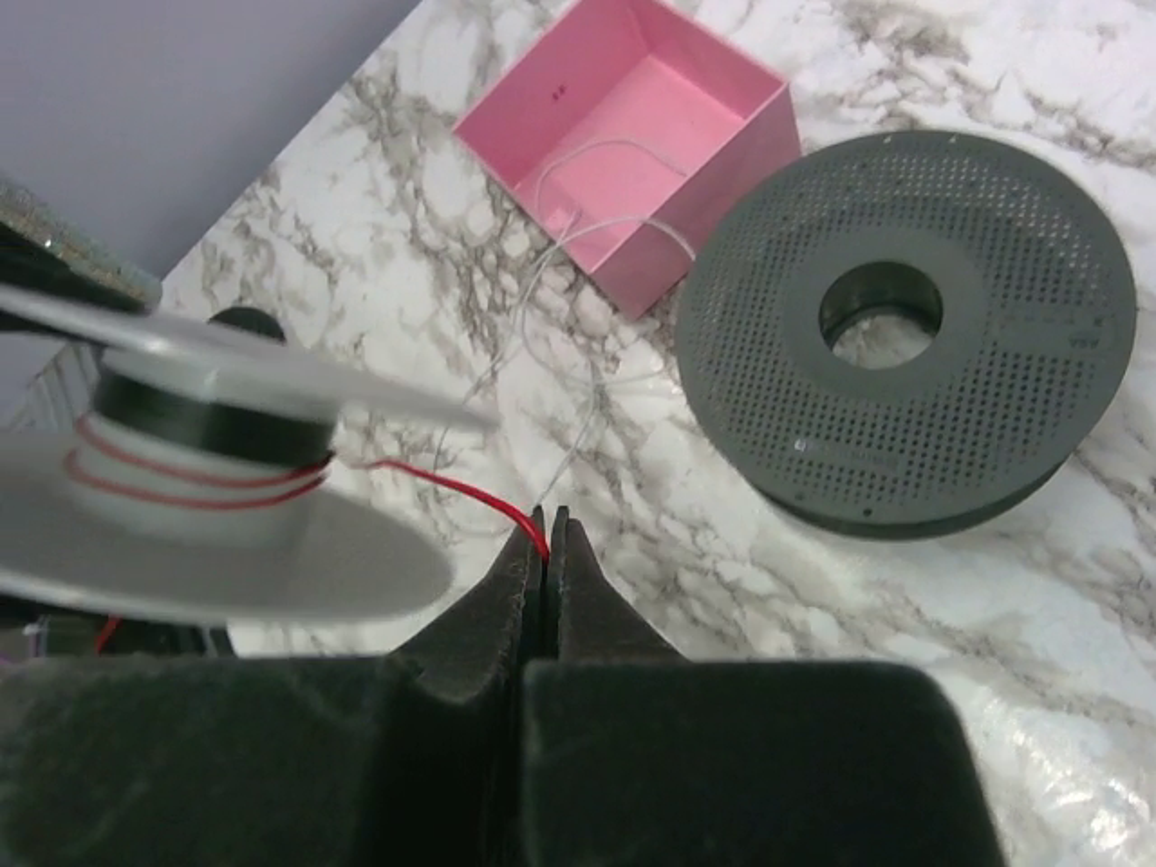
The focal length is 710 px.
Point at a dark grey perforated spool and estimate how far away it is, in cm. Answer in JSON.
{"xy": [913, 326], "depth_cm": 39.0}
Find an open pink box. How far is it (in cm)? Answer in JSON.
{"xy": [631, 136], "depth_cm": 50.0}
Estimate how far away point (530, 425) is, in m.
0.475
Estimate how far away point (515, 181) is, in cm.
53.0
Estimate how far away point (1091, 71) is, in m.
0.389
